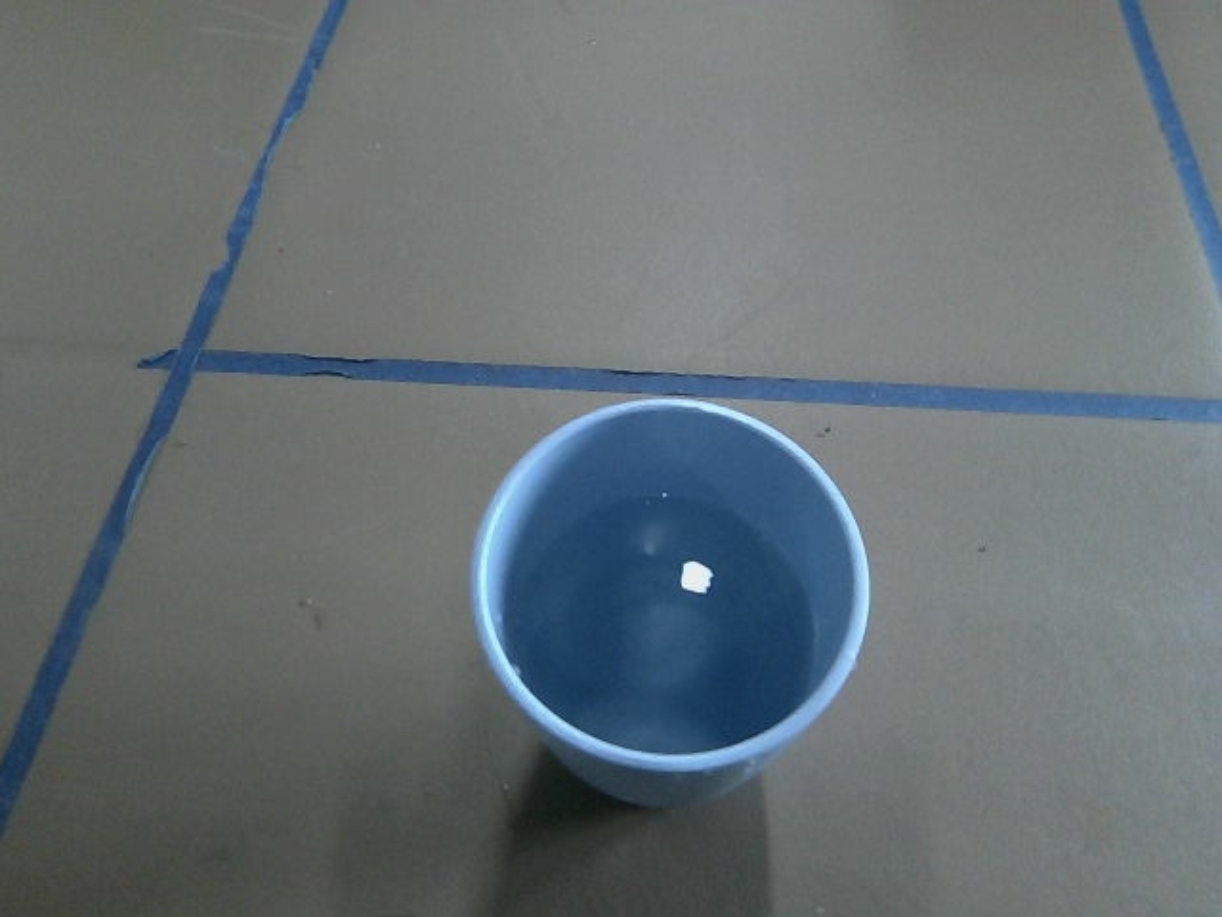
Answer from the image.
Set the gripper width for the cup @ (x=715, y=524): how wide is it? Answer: 3 inches
